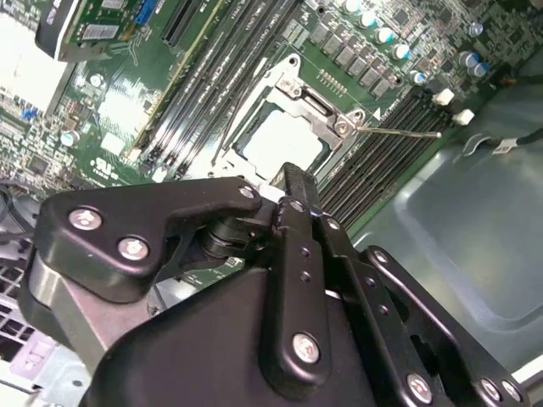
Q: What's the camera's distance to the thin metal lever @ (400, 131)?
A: about 23.0 centimeters
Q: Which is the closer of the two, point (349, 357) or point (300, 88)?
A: point (349, 357)
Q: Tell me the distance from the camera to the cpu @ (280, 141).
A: about 22.9 centimeters
